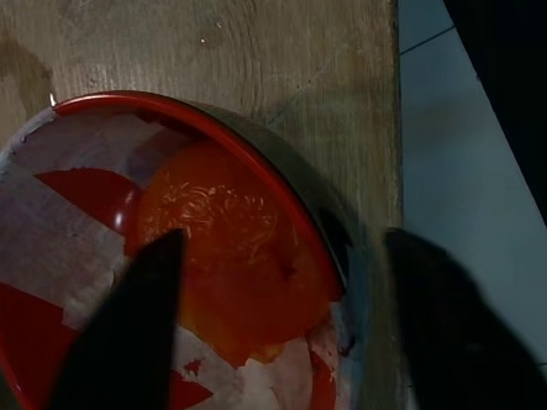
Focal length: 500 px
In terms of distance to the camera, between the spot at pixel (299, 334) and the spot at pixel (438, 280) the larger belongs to the spot at pixel (299, 334).
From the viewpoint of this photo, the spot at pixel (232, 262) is 6.6 inches away.
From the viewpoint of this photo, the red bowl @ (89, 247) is 7.5 inches away.
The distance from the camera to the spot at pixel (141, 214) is 7.1 inches.
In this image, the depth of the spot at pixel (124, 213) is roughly 7.5 inches.
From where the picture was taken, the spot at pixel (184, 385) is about 7.5 inches away.
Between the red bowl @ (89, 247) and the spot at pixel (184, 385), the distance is 2.6 inches.
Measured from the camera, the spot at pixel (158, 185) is 6.8 inches away.
